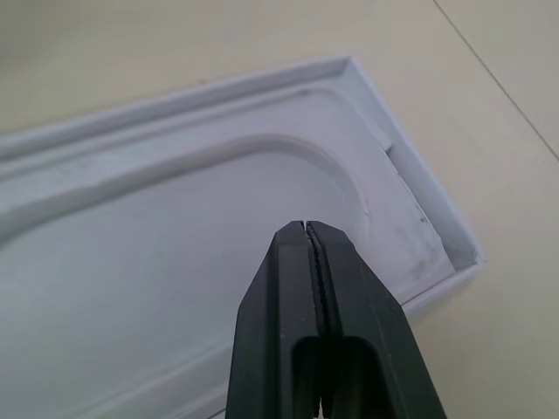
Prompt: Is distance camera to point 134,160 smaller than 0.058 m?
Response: No.

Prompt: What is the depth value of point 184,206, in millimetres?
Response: 113 mm.

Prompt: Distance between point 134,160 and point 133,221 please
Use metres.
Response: 0.021 m.

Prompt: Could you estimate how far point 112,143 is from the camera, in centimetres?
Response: 11.6 cm.

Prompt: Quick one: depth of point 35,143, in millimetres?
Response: 110 mm.

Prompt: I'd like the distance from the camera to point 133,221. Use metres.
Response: 0.108 m.

